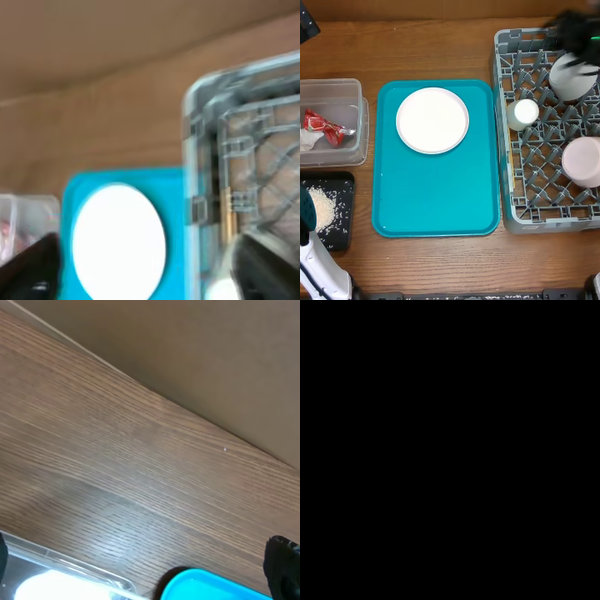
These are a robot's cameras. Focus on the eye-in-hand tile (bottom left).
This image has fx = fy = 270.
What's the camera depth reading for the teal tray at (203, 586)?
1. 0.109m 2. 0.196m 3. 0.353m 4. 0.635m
3
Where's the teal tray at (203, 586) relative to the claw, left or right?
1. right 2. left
1
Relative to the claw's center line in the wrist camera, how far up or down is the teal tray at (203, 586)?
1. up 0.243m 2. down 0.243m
2
